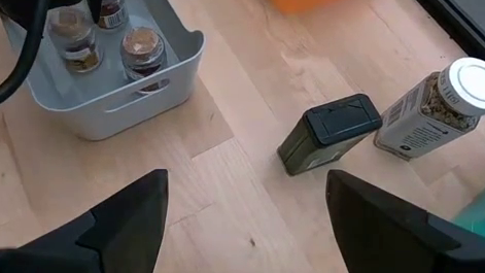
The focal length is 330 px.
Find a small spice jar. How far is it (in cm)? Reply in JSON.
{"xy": [437, 112], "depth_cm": 25.8}
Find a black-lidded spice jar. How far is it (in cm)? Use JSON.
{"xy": [334, 126], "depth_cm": 24.4}
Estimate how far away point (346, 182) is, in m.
0.09
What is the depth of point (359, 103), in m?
0.25
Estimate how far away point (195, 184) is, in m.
0.30
